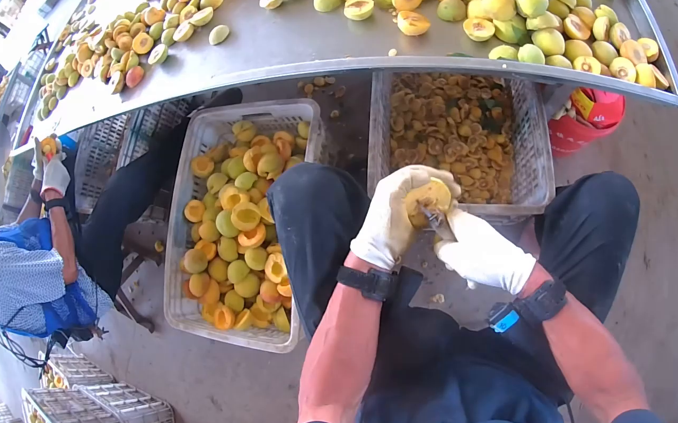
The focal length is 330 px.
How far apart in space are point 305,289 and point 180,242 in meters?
0.47

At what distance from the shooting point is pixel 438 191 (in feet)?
1.29

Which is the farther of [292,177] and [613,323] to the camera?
[613,323]

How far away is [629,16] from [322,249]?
790 mm

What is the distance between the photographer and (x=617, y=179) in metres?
0.32

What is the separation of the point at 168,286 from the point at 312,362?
49.6cm

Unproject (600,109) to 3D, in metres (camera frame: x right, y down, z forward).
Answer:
(0.534, -0.225, 0.492)

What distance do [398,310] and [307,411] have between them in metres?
0.18

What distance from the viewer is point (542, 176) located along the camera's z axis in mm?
539

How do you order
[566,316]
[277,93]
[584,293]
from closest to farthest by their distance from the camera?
[566,316]
[584,293]
[277,93]

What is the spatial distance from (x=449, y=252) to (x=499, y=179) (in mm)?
472

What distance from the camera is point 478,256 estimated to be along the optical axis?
0.34 m

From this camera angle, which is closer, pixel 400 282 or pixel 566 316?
pixel 566 316

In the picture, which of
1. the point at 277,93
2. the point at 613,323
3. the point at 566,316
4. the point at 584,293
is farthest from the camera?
the point at 277,93

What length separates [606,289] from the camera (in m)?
0.31

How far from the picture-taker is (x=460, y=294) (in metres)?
0.77

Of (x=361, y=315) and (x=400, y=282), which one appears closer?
(x=361, y=315)

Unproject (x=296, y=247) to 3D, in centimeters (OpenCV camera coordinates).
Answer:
(-5.3, 4.5, 40.2)

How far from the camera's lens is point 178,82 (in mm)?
632

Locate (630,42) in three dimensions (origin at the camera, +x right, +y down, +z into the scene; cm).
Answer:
(52.0, -33.4, 35.7)

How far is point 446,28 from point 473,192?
402mm

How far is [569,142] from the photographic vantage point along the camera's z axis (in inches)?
25.22

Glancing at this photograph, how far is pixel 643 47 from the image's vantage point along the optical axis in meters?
0.35
